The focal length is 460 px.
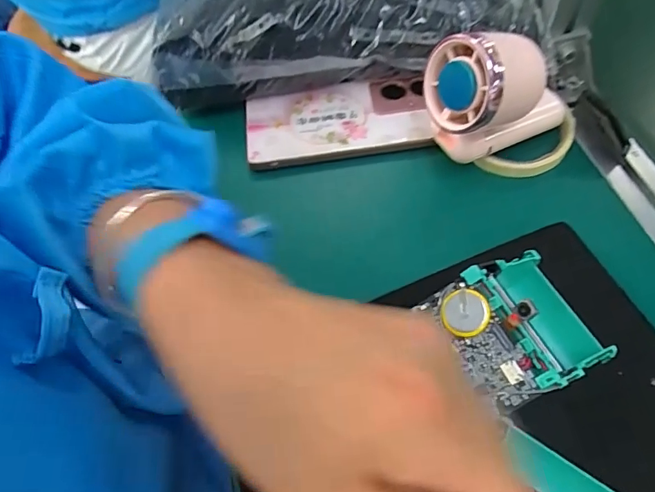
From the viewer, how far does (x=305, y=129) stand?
36.7 centimetres

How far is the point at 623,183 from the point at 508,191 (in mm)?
81

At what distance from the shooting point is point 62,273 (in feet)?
0.678

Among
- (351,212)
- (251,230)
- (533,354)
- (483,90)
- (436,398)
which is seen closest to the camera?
(436,398)

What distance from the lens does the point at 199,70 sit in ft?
1.141

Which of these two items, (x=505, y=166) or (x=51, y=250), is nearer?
(x=51, y=250)

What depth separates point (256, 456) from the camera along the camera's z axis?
0.136 metres

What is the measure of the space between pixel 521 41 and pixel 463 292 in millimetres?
167

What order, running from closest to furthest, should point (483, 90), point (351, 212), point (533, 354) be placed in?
point (533, 354), point (483, 90), point (351, 212)

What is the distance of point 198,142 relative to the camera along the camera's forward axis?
0.234 meters

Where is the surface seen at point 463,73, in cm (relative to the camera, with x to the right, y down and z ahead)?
(8.4, -10.5, 27.7)

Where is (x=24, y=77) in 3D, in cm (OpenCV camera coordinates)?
(-14.8, -8.3, 23.5)

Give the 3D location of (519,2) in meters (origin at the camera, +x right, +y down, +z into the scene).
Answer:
(0.149, -0.188, 0.349)

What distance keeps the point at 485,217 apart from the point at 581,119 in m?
0.114

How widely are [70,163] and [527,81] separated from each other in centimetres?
25.3

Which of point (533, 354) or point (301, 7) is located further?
point (301, 7)

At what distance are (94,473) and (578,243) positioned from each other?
295 millimetres

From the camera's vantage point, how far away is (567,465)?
0.711ft

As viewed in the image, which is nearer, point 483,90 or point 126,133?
point 126,133

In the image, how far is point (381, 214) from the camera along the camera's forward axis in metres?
0.378

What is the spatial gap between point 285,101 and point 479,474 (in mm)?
324

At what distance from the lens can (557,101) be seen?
35.0 centimetres

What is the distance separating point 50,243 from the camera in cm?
20.4
